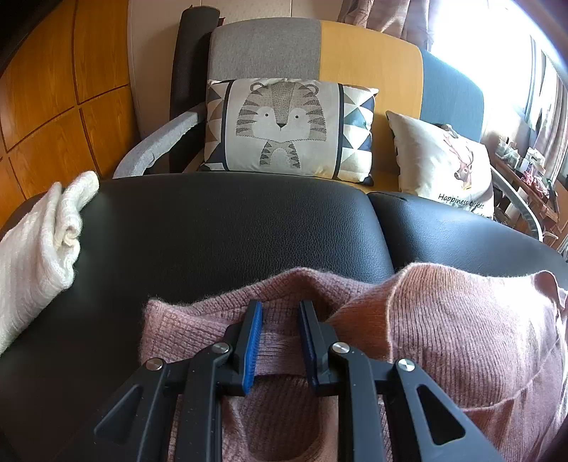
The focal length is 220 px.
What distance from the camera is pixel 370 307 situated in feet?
0.329

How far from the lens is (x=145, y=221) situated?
19.5 cm

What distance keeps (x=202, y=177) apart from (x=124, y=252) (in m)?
0.130

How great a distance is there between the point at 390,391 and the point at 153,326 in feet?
0.382

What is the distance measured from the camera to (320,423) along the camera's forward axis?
7.5cm

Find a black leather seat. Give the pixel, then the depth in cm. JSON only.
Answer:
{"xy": [227, 228], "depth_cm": 19.1}

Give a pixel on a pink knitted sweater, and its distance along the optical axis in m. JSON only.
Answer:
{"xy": [444, 326], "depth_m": 0.090}

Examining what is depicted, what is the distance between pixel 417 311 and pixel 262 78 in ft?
2.271

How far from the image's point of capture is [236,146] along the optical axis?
21.83 inches

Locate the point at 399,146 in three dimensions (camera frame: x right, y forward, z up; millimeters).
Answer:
(371, 550, 314)

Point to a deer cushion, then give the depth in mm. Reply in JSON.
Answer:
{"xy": [444, 167], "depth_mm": 494}

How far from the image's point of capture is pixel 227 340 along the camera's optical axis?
8.6 cm

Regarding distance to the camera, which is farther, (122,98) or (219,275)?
(122,98)

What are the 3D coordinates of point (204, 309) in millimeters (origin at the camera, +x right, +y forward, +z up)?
(-44, 121, -36)

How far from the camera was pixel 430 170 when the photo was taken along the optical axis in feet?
1.649

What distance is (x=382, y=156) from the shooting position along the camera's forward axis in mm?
615

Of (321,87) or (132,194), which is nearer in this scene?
(132,194)

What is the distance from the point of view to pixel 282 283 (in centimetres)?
13.0

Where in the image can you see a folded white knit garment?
(38, 246)

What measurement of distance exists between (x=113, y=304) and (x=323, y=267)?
17.4cm

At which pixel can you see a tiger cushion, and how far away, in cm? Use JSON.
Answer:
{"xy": [284, 128], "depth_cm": 52.7}

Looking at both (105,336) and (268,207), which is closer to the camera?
(105,336)
